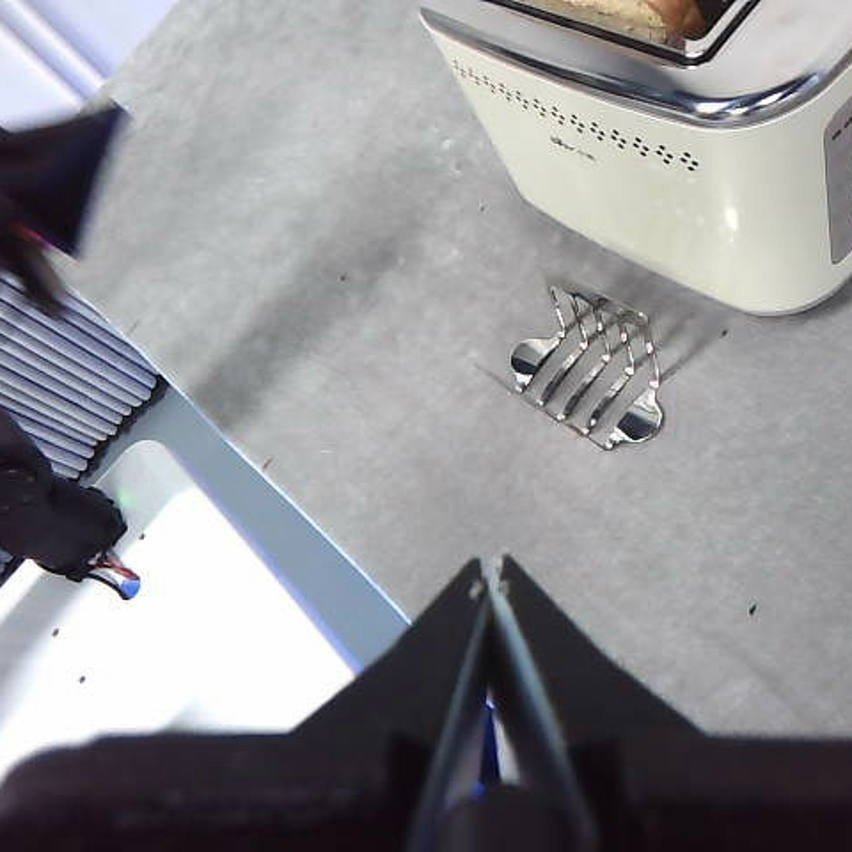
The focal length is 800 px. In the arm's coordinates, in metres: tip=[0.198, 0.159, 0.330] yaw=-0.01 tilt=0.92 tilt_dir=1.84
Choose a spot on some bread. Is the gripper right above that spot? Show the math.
Bread: at (648, 27)
Going straight down, the gripper lands at: (708, 788)
Offset right in the picture ≈ 0.029 m (measured in the arm's xy plane; from this camera angle, the point appears left of the landing spot)
Offset up in the picture ≈ 0.285 m
Picture right, in the arm's axes = (cos(yaw), sin(yaw)) = (cos(-0.01), sin(-0.01)) = (1.000, -0.010)
Picture up, in the arm's axes = (-sin(yaw), cos(yaw)) = (0.010, 1.000)
Move = offset right * picture right + offset up * picture up = 0.029 * (1.000, -0.010) + 0.285 * (0.010, 1.000) = (0.032, 0.285) m
Goal = tip + move = (0.198, 0.159) + (0.032, 0.285) = (0.230, 0.444) m
Distance to move = sqrt(0.032^2 + 0.285^2) = 0.287 m
Lined up (within 0.02 m)? 0.287 >= 0.02, so no
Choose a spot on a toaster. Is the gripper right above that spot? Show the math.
Toaster: at (748, 155)
Going straight down, the gripper lands at: (708, 788)
Offset right in the picture ≈ 0.061 m
Offset up in the picture ≈ 0.228 m
Picture right, in the arm's axes = (cos(yaw), sin(yaw)) = (cos(-0.01), sin(-0.01)) = (1.000, -0.010)
Picture up, in the arm's axes = (-sin(yaw), cos(yaw)) = (0.010, 1.000)
Move = offset right * picture right + offset up * picture up = 0.061 * (1.000, -0.010) + 0.228 * (0.010, 1.000) = (0.063, 0.227) m
Goal = tip + move = (0.198, 0.159) + (0.063, 0.227) = (0.261, 0.386) m
Distance to move = sqrt(0.063^2 + 0.227^2) = 0.236 m
Lined up (within 0.02 m)? 0.236 >= 0.02, so no
